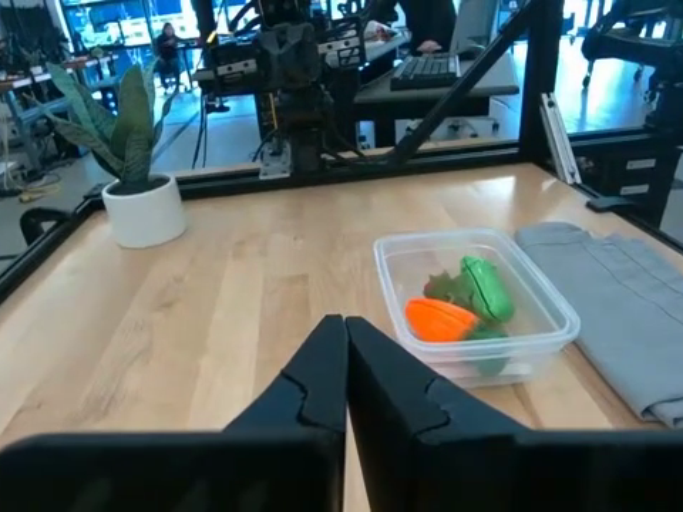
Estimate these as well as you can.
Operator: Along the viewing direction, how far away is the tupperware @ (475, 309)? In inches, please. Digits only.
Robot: 15.1
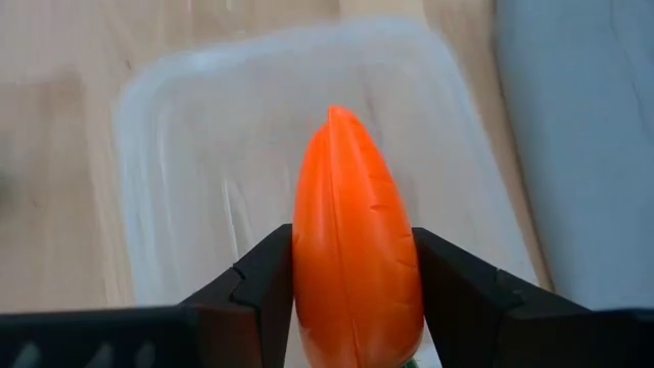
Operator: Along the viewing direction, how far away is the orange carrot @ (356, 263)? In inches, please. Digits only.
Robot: 3.3
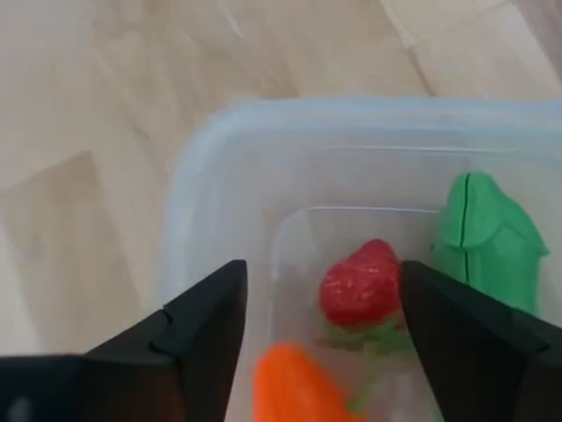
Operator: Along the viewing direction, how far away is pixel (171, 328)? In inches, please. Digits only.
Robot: 2.7
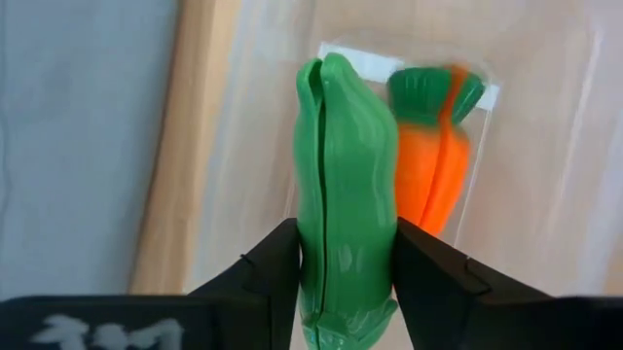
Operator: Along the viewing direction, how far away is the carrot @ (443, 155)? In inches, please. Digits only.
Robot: 4.6
